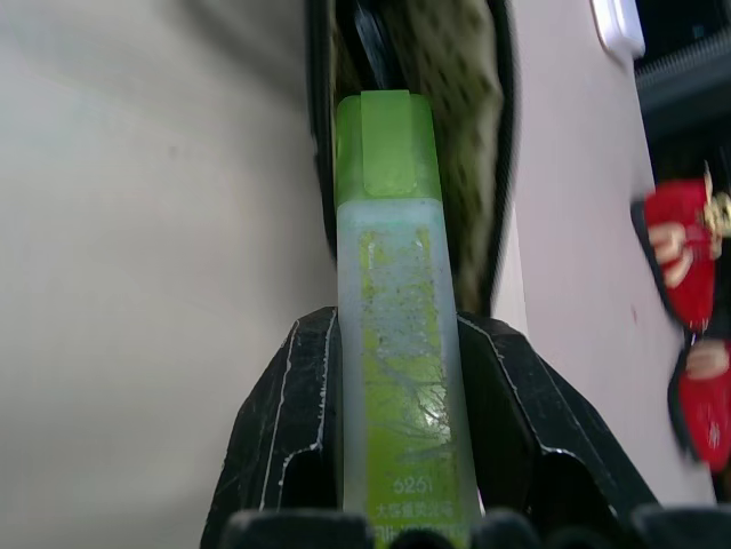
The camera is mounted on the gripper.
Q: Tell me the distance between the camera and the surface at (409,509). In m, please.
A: 0.076
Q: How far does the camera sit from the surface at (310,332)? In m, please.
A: 0.083
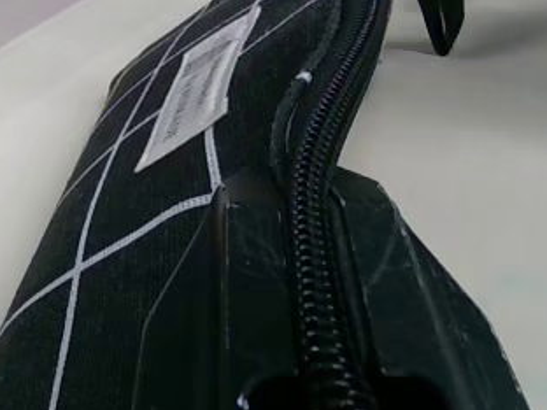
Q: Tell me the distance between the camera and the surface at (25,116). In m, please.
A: 0.268
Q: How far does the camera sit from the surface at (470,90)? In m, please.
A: 0.242
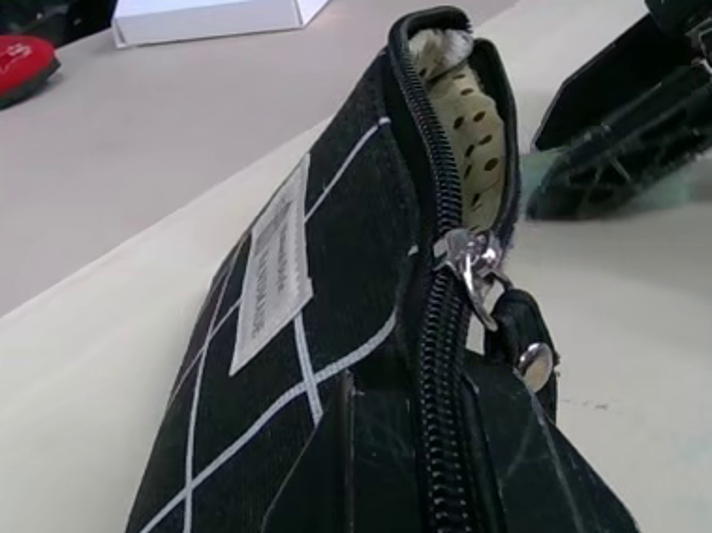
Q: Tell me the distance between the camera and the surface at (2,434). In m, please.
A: 0.231
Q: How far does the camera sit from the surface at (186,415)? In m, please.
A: 0.167
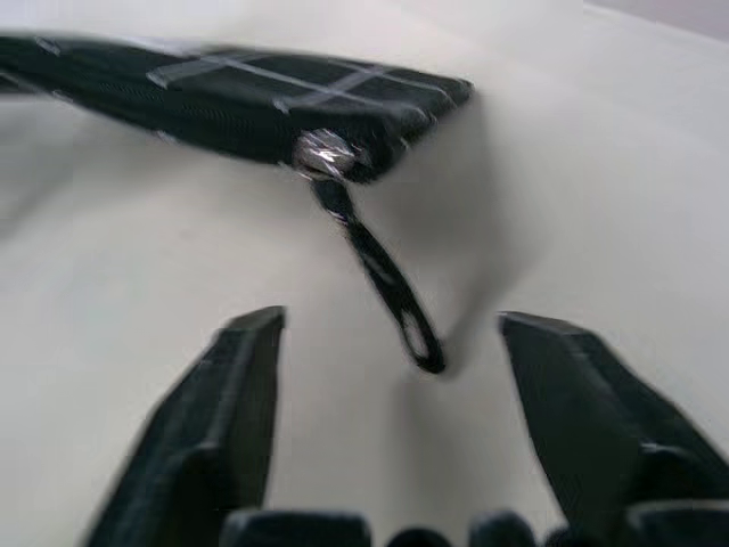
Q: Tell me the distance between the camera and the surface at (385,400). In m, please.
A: 0.137
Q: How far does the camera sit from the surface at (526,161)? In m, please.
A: 0.184
